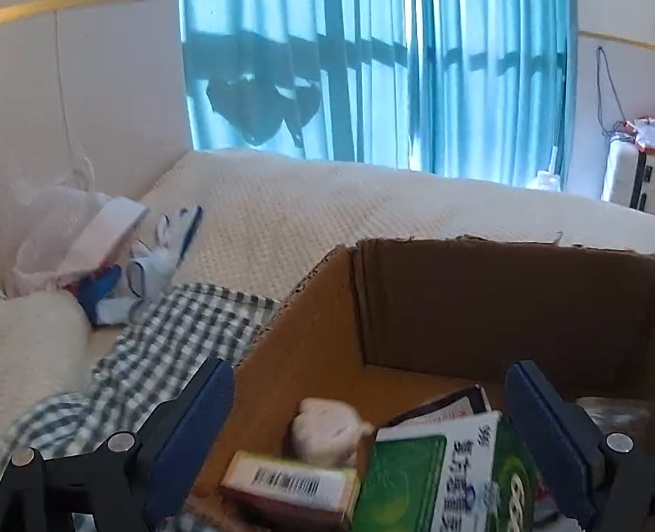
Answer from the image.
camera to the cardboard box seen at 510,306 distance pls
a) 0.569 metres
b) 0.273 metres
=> b
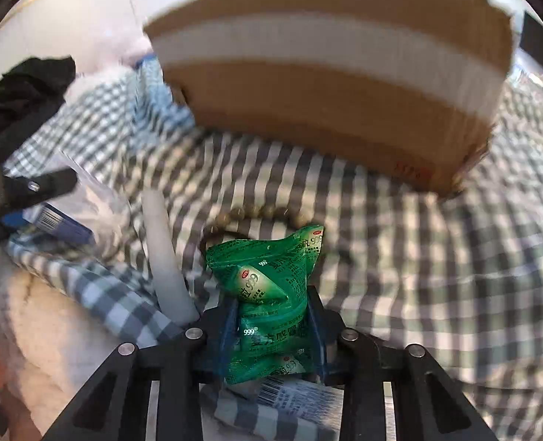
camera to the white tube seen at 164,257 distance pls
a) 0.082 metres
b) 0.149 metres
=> b
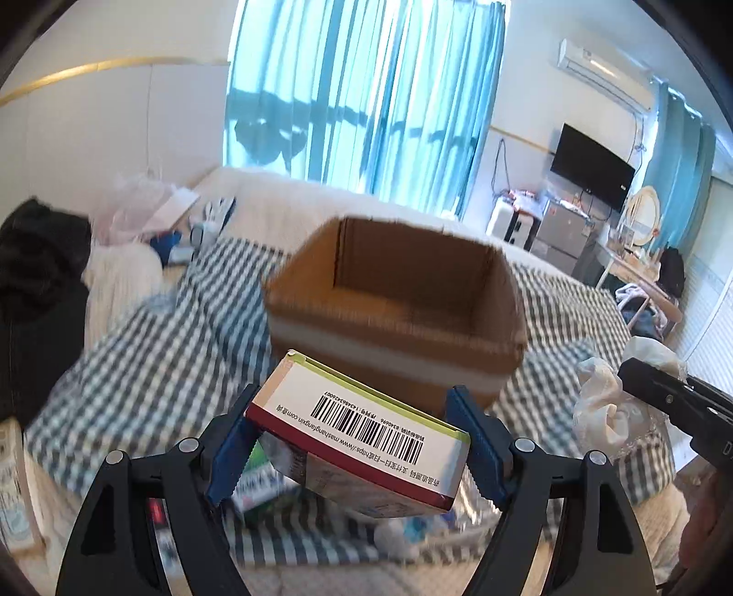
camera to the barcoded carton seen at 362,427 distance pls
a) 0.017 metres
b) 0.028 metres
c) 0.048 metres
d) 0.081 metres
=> d
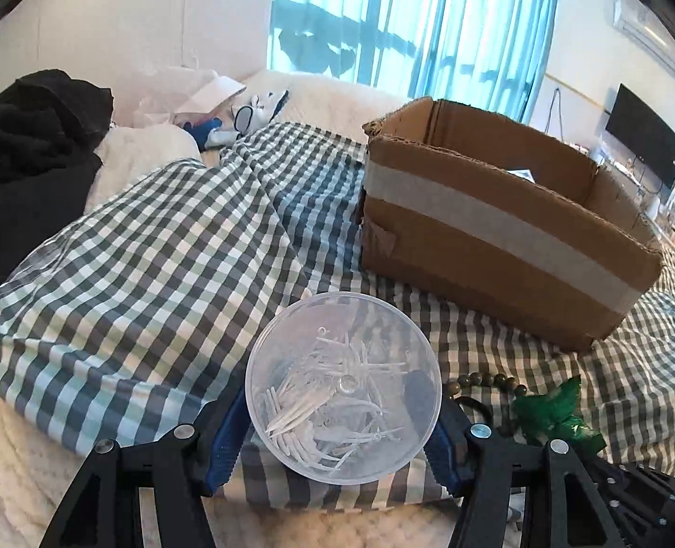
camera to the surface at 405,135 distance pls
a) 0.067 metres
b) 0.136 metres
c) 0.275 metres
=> c
